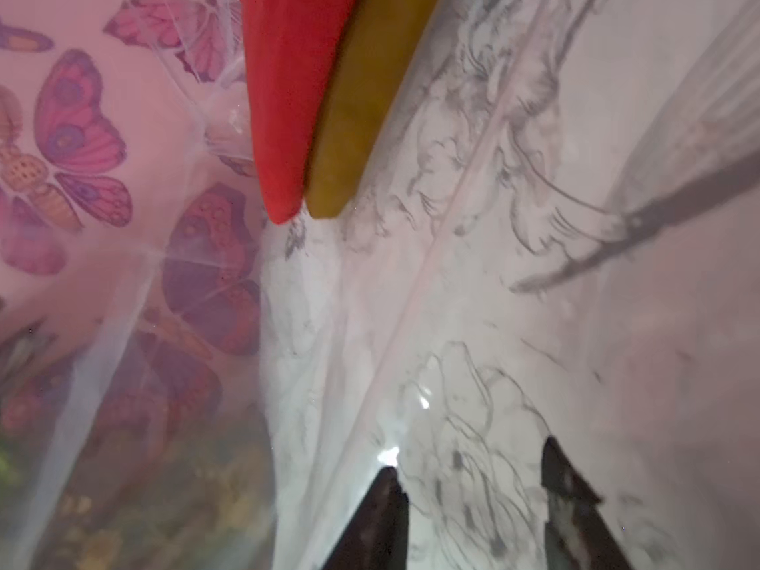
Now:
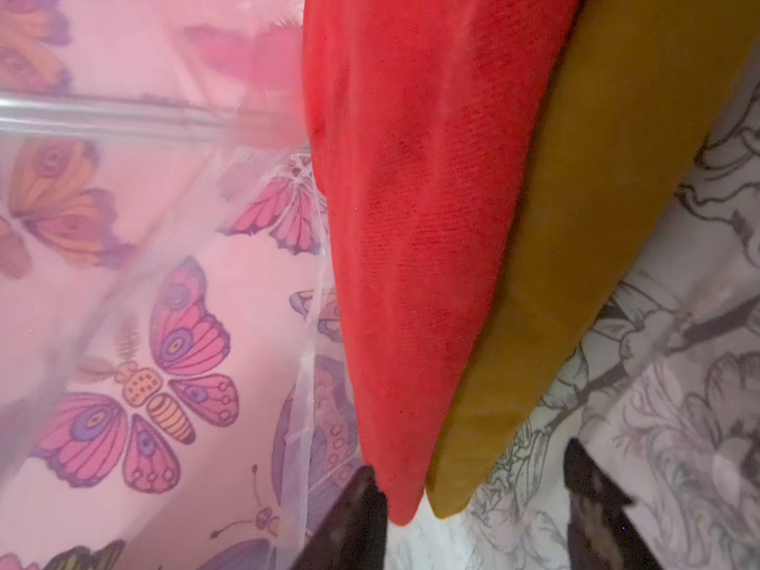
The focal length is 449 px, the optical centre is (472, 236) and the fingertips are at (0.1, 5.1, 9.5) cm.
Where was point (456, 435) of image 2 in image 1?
[328, 127]
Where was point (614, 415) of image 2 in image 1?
[442, 92]
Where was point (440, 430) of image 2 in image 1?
[314, 121]
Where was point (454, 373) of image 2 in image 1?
[329, 52]
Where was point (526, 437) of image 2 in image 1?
[386, 142]
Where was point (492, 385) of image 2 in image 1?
[361, 69]
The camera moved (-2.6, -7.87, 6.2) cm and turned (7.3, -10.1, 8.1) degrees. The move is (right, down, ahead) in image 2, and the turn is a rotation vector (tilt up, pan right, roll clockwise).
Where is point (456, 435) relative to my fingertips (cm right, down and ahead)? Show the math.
Same point in image 1: (328, 127)
Lens distortion: small, but non-square pixels can throw off triangulation
Depth ≈ 15.6 cm
Right of the camera ≈ -0.6 cm
Down from the camera ≈ 6.5 cm
Offset = (right, down, depth) - fingertips = (-0.6, 6.5, 15.6) - (0.1, 5.1, 9.5) = (-0.7, 1.4, 6.1) cm
Would closing now pinch that exact spot? no
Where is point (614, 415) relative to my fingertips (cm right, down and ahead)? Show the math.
Same point in image 1: (442, 92)
Lens distortion: small, but non-square pixels can throw off triangulation
Depth ≈ 12.8 cm
Right of the camera ≈ 4.1 cm
Down from the camera ≈ 4.8 cm
Offset = (right, down, depth) - fingertips = (4.1, 4.8, 12.8) - (0.1, 5.1, 9.5) = (4.0, -0.3, 3.3) cm
Would closing now pinch that exact spot? no
